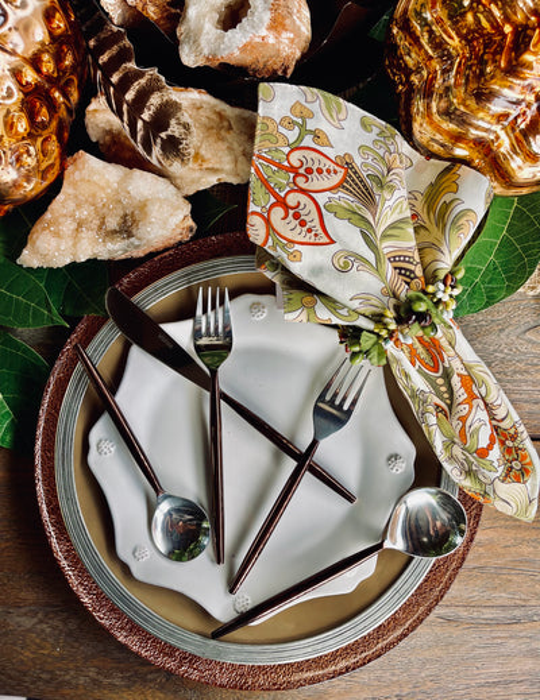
What is the longest dimension of the spoon handle at pixel (297, 591)? Round it.
14 centimetres
Whats the length of the soup spoon at pixel (404, 533)
Round it.
20 centimetres
Measure longest side of the fork handle at pixel (216, 467). Round it.
14 centimetres
How long is the dinner fork at pixel (212, 358) in reality? Round it.
20 centimetres
Camera distance of the dark bronze knife? Round it.
75 centimetres
